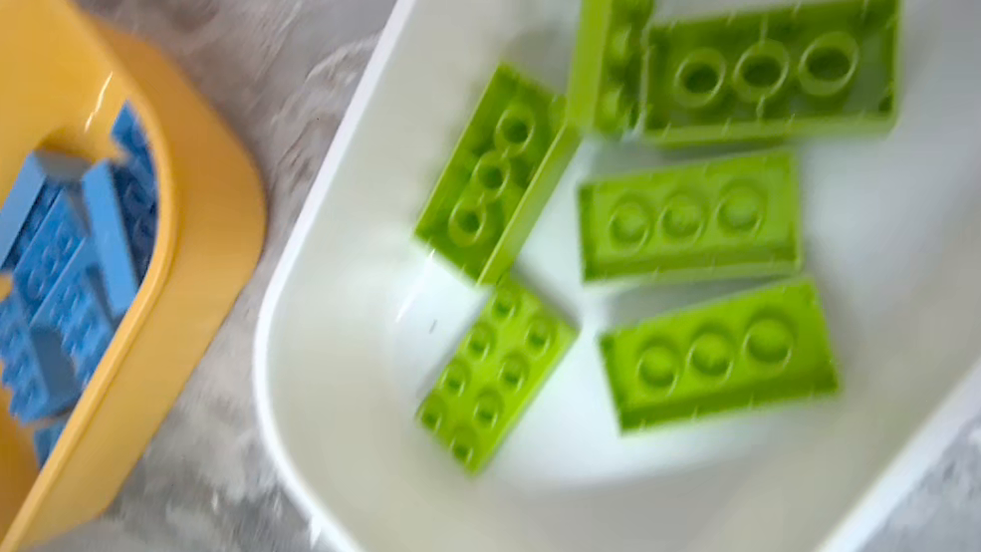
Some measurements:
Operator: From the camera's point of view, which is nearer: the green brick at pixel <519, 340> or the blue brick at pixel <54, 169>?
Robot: Comparing the green brick at pixel <519, 340> and the blue brick at pixel <54, 169>, the smaller distance from the camera belongs to the green brick.
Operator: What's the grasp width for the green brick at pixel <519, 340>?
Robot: The breadth of the green brick at pixel <519, 340> is about 0.031 m.
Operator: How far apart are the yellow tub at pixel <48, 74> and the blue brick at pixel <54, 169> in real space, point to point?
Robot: A string stretched from the yellow tub at pixel <48, 74> to the blue brick at pixel <54, 169> would measure 0.043 m.
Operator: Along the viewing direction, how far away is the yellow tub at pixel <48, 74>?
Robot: The yellow tub at pixel <48, 74> sits 0.328 m from the camera.
